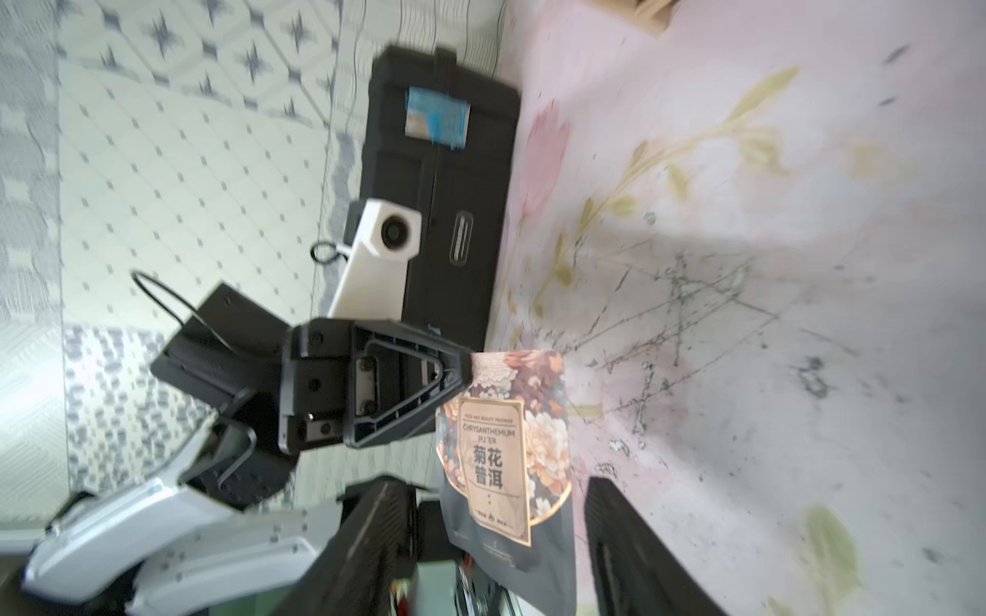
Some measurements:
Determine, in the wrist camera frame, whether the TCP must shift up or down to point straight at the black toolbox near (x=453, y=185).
The answer is up.
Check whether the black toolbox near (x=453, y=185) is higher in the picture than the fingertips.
Yes.
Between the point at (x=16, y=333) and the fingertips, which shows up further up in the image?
The point at (x=16, y=333) is further up in the image.
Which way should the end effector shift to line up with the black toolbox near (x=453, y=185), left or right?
Left, no doubt.
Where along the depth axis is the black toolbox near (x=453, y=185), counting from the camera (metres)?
It's 0.418 meters away.
